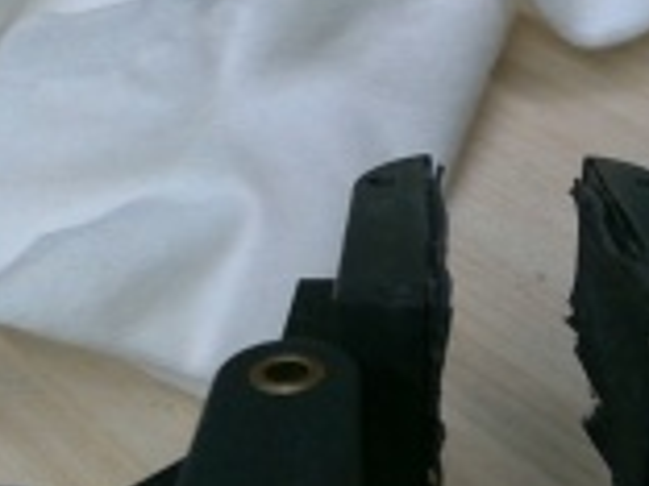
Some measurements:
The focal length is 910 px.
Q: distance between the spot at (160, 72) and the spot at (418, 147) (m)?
0.044m

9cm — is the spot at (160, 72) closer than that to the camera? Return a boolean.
false

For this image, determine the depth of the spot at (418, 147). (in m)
0.144m

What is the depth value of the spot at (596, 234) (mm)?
85mm

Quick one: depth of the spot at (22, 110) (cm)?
16.3cm

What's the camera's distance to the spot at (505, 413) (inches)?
5.1in

